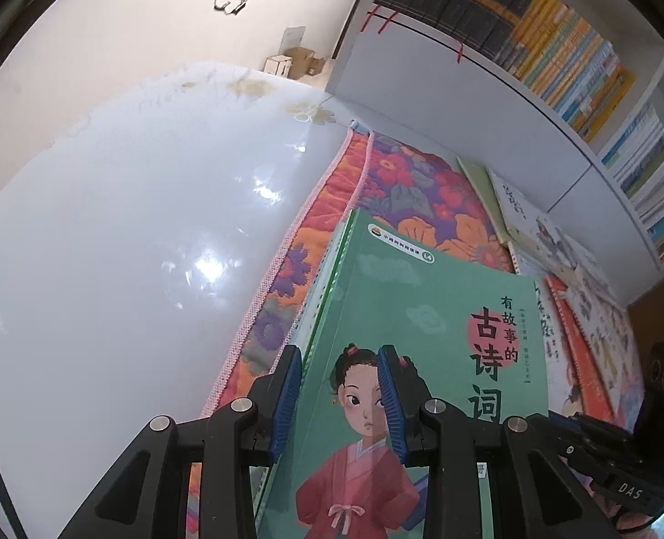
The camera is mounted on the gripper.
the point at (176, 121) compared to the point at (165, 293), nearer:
point at (165, 293)
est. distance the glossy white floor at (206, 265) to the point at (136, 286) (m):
0.05
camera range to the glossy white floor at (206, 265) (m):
0.17
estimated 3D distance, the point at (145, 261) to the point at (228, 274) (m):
0.06
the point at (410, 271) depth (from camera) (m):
0.18
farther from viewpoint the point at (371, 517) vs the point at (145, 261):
point at (145, 261)
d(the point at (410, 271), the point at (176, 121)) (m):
0.31
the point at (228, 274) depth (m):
0.17
